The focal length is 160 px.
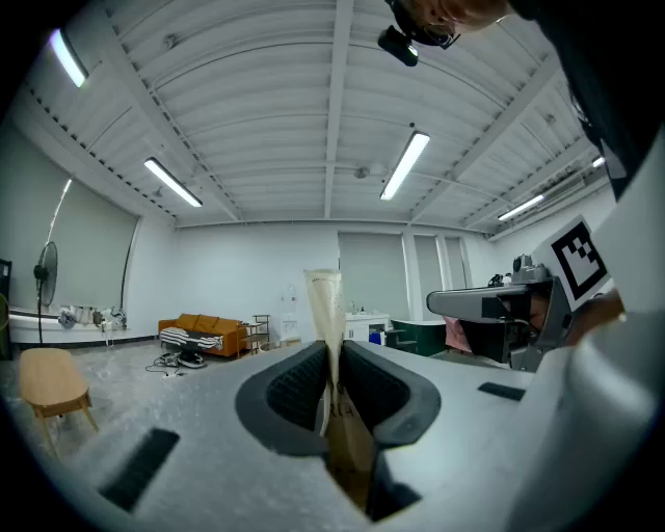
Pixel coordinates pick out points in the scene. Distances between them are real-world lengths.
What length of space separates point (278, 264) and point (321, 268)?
887mm

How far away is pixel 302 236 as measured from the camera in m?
3.31

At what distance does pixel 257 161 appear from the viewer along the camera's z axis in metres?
1.86

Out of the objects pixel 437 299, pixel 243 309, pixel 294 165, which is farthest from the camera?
pixel 243 309

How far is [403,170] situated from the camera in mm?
1750

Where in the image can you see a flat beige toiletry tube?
[324, 313]

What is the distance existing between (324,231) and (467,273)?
393.3 cm

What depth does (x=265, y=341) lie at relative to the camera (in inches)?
105.47

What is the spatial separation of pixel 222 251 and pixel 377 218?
11.563 feet

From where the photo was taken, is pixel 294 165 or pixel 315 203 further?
pixel 315 203

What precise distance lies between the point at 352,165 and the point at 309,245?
6.092 feet

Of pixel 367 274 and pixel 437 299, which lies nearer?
pixel 437 299

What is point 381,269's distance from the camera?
132.02 inches

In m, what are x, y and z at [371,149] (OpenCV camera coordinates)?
(0.505, -1.531, 1.759)

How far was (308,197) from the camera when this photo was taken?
9.217ft

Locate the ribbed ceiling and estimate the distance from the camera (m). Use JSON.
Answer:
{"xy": [271, 126], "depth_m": 1.370}

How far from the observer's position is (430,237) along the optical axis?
3631 millimetres

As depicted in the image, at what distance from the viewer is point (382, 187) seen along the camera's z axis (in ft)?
8.27

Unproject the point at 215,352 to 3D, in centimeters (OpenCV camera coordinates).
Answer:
(-189.5, 142.1, 198.0)
